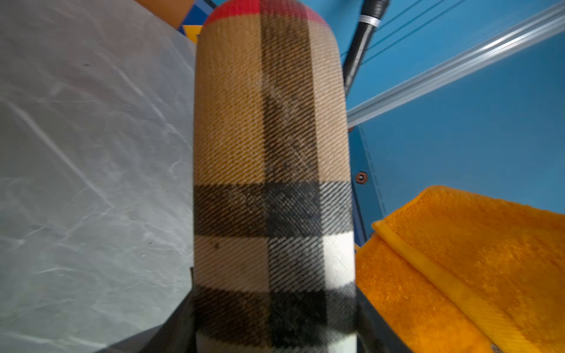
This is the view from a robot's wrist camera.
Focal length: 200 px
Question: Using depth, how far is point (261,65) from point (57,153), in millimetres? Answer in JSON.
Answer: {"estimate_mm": 268}

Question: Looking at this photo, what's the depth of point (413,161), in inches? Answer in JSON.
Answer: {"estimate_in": 25.0}

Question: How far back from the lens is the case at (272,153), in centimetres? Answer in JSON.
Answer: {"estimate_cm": 6.5}

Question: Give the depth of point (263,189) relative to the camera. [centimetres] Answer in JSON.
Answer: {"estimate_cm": 6.4}

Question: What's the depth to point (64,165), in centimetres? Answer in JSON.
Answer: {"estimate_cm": 21.1}

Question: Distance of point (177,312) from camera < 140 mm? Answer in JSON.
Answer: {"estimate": true}

